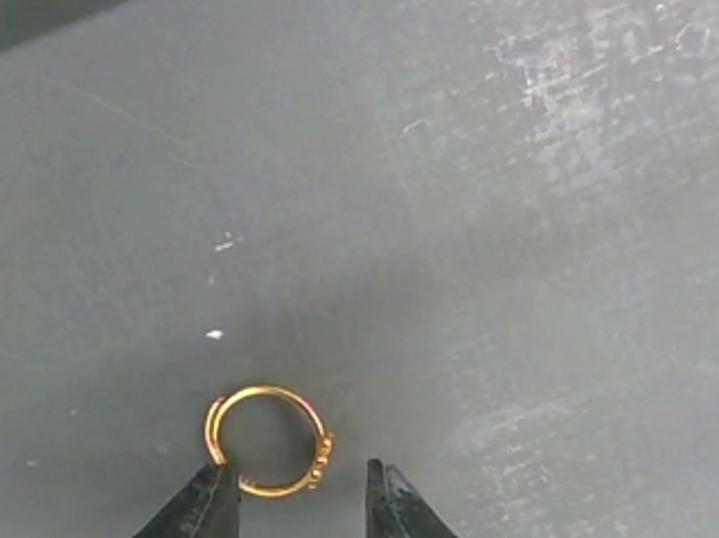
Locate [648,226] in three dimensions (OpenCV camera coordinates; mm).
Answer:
(48, -7, 153)

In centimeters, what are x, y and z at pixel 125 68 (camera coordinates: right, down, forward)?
(-3.8, -3.2, 14.5)

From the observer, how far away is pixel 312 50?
14.5cm

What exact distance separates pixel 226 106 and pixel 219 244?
0.02 metres

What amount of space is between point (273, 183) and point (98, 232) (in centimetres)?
3.2

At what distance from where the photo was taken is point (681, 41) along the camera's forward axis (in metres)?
0.15

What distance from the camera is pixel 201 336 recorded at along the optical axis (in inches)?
6.09

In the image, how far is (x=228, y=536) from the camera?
12.5 cm

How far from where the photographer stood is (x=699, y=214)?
0.15 metres

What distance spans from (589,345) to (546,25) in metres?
0.05

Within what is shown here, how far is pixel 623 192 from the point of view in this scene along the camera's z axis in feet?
0.50

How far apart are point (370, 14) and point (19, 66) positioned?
0.06m

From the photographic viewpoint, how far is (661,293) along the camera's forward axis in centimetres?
15.6

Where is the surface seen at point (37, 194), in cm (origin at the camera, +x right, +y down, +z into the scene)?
(-5.5, -1.3, 14.8)

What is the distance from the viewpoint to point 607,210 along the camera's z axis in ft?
0.50

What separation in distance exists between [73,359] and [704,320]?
0.366 ft

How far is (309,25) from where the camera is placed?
145mm

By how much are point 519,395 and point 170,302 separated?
64mm
